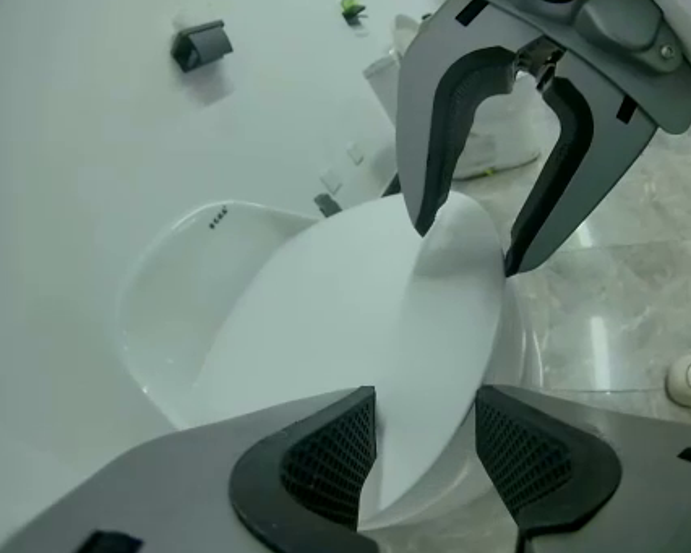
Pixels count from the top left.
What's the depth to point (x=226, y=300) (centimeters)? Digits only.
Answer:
43.9
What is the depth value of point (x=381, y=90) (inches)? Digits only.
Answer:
35.8
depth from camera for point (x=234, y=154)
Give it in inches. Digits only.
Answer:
31.7
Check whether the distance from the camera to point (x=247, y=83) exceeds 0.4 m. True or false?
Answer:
True
